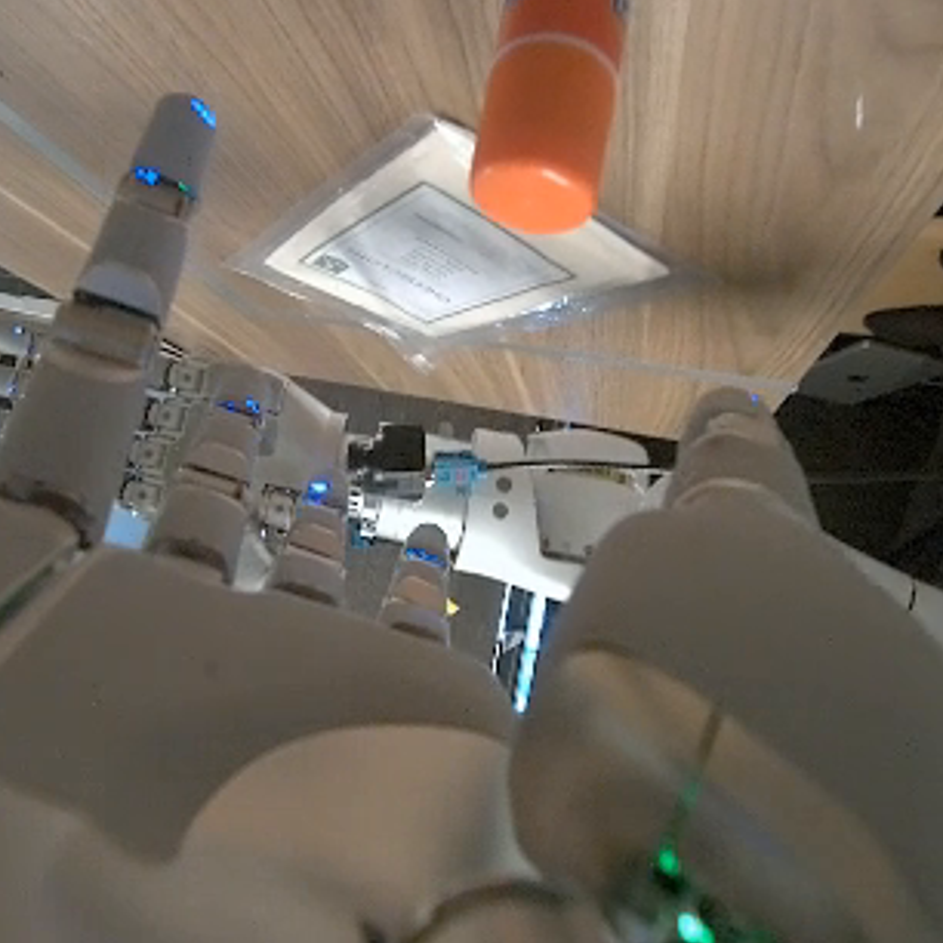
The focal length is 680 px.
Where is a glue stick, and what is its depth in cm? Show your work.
Location: (562, 29)
Opposite edges: (500, 23), (625, 46)
Size in the image = √((625 - 500)² + (46 - 23)²) = 127 px
True size ≈ 2.5 cm
Distance = focal length · true size / size in the image = 680 · 2.5 / 127 = 13.4 cm
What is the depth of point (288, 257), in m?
0.476
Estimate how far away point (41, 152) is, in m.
0.412
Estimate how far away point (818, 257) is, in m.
0.331
